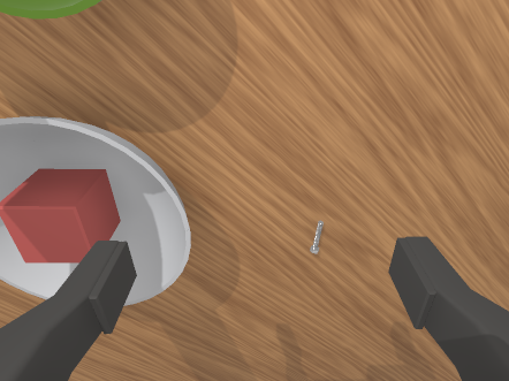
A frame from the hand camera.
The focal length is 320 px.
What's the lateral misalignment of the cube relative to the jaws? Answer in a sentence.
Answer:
It's 111 mm left.
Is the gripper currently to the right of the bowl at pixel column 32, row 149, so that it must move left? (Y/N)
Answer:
Y
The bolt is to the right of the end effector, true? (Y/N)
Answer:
Y
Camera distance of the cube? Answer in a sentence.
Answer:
I'd say 176 mm.
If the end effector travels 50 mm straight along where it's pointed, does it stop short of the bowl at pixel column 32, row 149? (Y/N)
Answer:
Y
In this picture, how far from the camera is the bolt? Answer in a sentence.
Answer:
It's roughly 248 mm from the lens.
